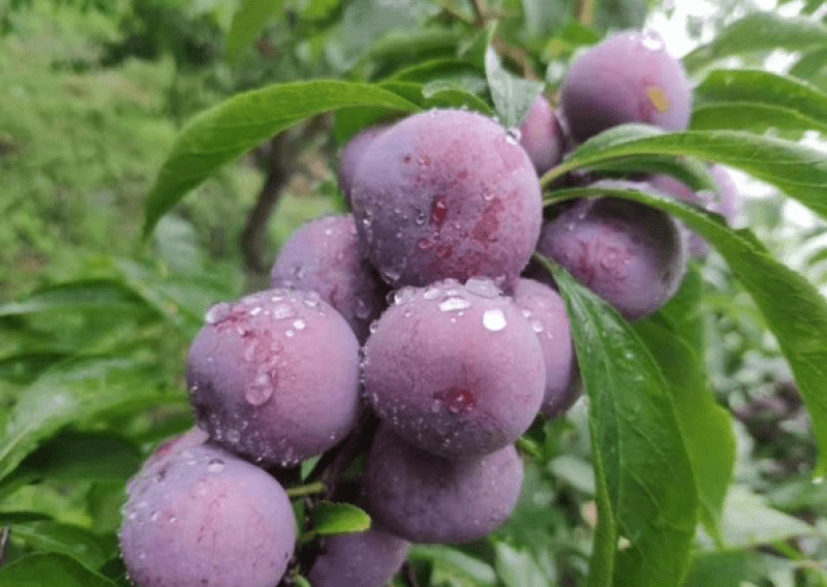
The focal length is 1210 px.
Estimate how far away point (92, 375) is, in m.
0.346
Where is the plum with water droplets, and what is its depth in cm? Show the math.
Position in the image: (447, 201)
Endpoints: (354, 188), (540, 213)
Apparent size = √((540 − 354)² + (213 − 188)²) = 188 px
Real size ≈ 4.1 cm
Distance = focal length × real size ÷ apparent size = 1210 × 4.1 ÷ 188 = 26.4 cm
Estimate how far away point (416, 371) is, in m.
0.249
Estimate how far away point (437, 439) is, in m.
0.253
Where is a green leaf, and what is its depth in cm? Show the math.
Position in the image: (249, 130)
Endpoints: (150, 192), (388, 91)
Apparent size = √((388 − 150)² + (192 − 91)²) = 259 px
Real size ≈ 6.5 cm
Distance = focal length × real size ÷ apparent size = 1210 × 6.5 ÷ 259 = 30.4 cm
